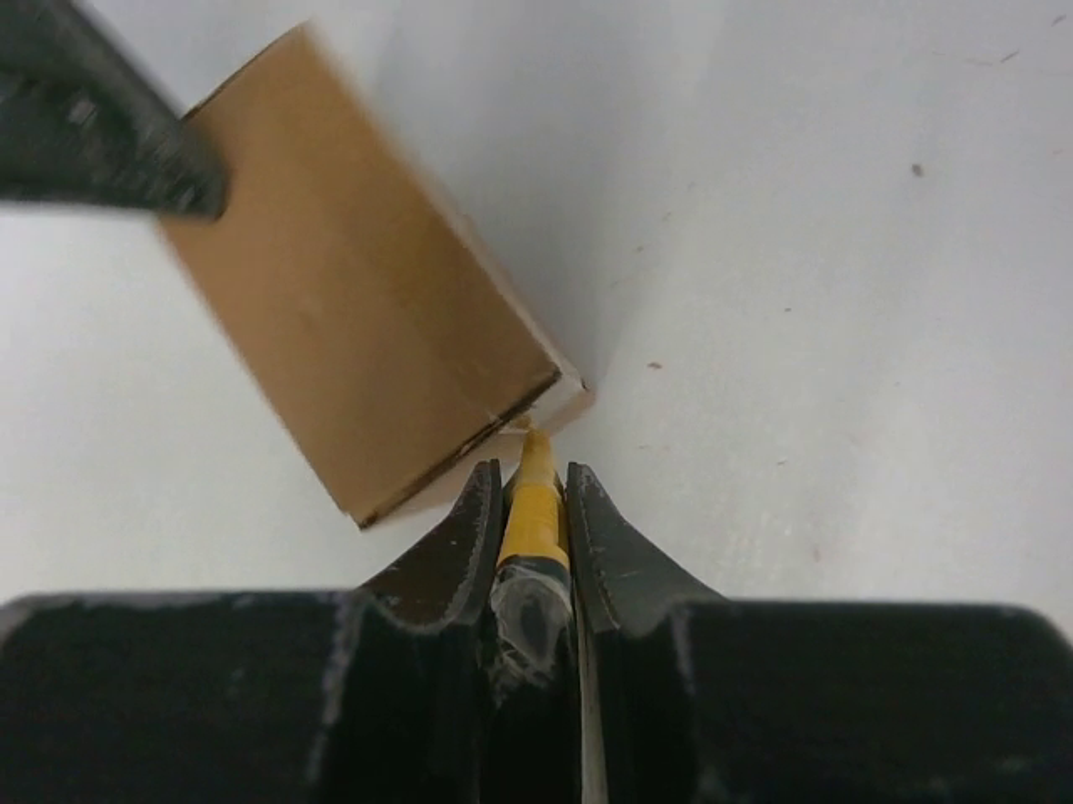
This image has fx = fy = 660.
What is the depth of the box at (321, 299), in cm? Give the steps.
Real size ≈ 6.0 cm
Edge pixels: (244, 357), (447, 207)
Size in the image = sqrt((447 - 244)^2 + (357 - 207)^2) = 252 px
Depth = focal length * real size / size in the image = 660 * 6.0 / 252 = 15.7 cm
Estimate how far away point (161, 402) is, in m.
0.274
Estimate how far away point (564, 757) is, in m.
0.080
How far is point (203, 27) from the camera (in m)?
0.280
